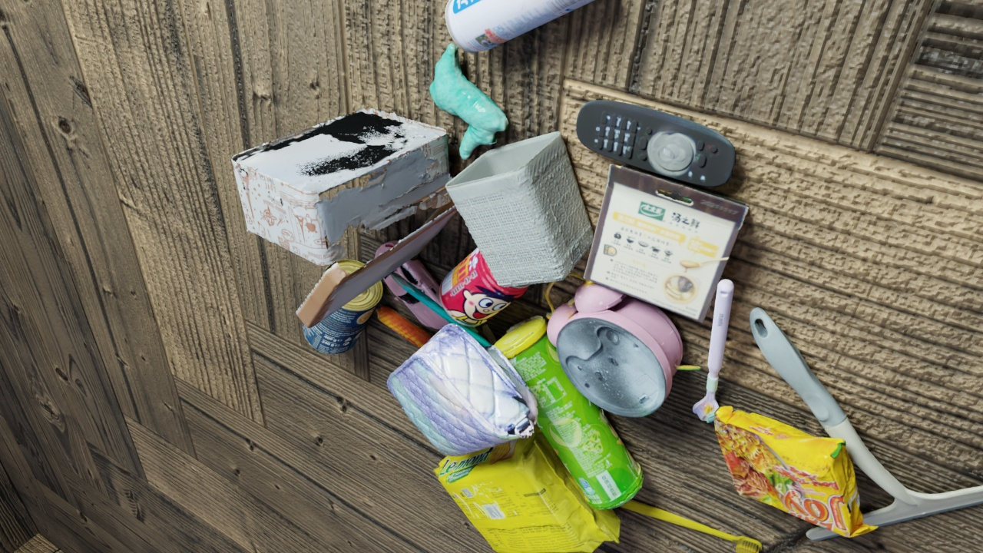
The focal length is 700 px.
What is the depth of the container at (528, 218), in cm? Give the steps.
Edge pixels: (500, 146), (544, 283)
Actual size parallel to the image plane ≈ 13.3 cm
Size in pixels = √((544 − 500)² + (283 − 146)²) = 144 px
Distance = focal length × actual size / size in pixels = 700 × 13.3 / 144 = 64.7 cm
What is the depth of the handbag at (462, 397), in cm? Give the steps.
Edge pixels: (434, 334), (525, 438)
Actual size parallel to the image plane ≈ 14.9 cm
Size in pixels = √((525 − 434)² + (438 − 334)²) = 138 px
Distance = focal length × actual size / size in pixels = 700 × 14.9 / 138 = 75.6 cm
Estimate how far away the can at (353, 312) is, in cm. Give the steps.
Edge pixels: (362, 262), (321, 352)
Actual size parallel to the image plane ≈ 12.5 cm
Size in pixels = √((362 − 321)² + (352 − 262)²) = 99 px
Distance = focal length × actual size / size in pixels = 700 × 12.5 / 99 = 88.4 cm
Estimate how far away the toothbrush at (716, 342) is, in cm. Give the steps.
Edge pixels: (730, 280), (702, 420)
Actual size parallel to the image plane ≈ 12.8 cm
Size in pixels = √((730 − 702)² + (420 − 280)²) = 143 px
Distance = focal length × actual size / size in pixels = 700 × 12.8 / 143 = 62.7 cm
